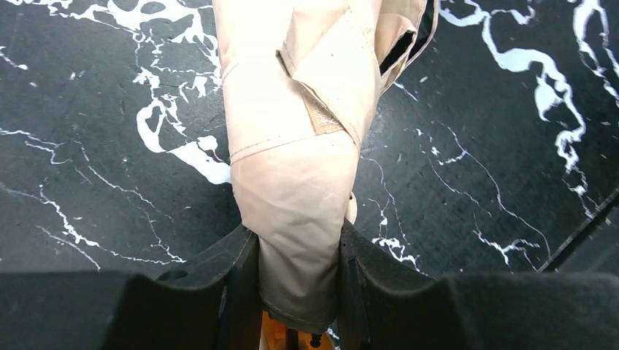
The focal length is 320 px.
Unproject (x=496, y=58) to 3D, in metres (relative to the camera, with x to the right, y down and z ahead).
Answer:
(0.098, -0.061, 0.159)

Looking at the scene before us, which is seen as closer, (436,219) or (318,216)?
(318,216)

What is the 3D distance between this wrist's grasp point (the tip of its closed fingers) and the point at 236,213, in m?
0.030

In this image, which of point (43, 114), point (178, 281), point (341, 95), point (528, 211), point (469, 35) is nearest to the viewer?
point (178, 281)

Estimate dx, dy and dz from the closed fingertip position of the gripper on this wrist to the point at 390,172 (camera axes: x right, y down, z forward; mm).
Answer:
(46, -20, 10)

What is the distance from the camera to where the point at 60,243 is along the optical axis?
0.452 feet

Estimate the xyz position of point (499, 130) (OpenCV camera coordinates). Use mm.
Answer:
(104, -25, 166)

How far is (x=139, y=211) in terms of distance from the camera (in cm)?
14.1

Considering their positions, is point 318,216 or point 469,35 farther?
point 469,35

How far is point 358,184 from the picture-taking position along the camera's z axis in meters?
0.157

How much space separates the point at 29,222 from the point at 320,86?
138mm

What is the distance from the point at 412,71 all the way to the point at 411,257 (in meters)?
0.096

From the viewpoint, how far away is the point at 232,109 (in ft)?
0.340

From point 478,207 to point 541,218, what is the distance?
4.3 cm

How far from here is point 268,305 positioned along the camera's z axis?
113 mm

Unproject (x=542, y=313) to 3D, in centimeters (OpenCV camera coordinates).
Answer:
(2.4, 1.3, 3.1)

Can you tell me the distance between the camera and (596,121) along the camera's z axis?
0.175 metres

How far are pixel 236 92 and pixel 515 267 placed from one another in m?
0.184

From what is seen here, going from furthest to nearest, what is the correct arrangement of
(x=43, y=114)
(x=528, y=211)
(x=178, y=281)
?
1. (x=528, y=211)
2. (x=43, y=114)
3. (x=178, y=281)

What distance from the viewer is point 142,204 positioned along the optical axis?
141 millimetres

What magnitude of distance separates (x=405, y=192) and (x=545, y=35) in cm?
11.0

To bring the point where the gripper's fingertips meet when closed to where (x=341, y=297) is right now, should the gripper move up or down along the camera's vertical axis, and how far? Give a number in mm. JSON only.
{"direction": "down", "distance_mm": 26}

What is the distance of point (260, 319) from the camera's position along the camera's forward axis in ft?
0.421

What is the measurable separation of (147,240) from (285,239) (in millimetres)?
78

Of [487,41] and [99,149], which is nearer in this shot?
[99,149]

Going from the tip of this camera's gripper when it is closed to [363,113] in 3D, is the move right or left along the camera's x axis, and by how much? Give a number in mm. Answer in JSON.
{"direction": "right", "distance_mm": 21}

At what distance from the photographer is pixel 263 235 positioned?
10.6 cm
